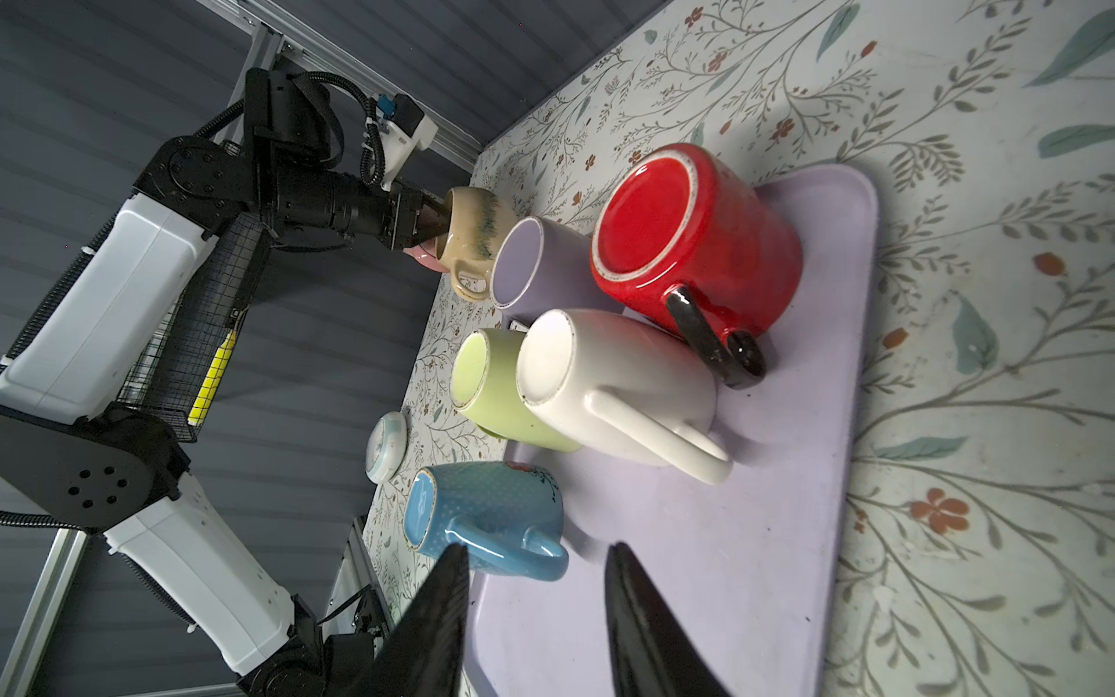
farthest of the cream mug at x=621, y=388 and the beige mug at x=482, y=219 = The beige mug
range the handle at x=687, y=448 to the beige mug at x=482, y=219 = 34.1 cm
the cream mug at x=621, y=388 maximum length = 11.8 cm
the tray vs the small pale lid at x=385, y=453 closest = The tray
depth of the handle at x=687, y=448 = 18.7 cm
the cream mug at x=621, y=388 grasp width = 7.1 cm
